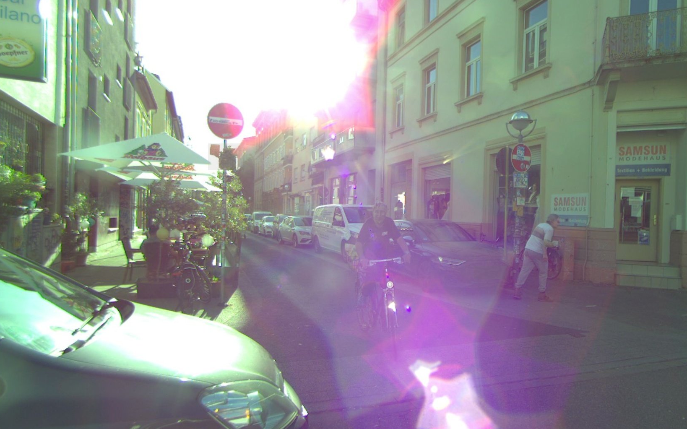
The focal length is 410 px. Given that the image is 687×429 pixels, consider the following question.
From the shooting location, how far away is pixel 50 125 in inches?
400

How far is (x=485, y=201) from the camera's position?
43.7ft

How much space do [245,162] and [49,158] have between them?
66.0 meters

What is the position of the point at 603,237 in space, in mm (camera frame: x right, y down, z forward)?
(6109, 520, 9367)

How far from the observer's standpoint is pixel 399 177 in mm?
19531

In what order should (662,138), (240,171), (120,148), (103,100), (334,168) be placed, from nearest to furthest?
(120,148), (662,138), (103,100), (334,168), (240,171)

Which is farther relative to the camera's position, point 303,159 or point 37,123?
point 303,159

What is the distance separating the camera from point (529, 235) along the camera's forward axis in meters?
7.61

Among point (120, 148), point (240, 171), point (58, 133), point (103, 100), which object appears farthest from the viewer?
point (240, 171)

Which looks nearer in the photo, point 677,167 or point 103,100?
point 677,167

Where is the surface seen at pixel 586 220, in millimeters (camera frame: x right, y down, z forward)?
(5863, 137, 9628)

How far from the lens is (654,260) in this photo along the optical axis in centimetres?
946

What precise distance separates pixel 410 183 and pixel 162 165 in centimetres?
1023

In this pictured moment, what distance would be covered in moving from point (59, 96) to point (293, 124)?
102ft

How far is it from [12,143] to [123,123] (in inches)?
480

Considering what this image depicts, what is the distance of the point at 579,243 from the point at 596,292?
1938 mm

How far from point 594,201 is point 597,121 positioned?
5.98 feet

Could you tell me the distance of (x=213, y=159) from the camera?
6.96 meters

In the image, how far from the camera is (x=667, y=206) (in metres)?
9.53

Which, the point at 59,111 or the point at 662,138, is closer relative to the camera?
the point at 662,138

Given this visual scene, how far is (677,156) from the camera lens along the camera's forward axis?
29.7 feet

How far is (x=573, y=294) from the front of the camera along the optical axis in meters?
7.80

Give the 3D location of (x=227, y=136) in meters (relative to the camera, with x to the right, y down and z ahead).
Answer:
(-2.03, -1.31, 7.42)
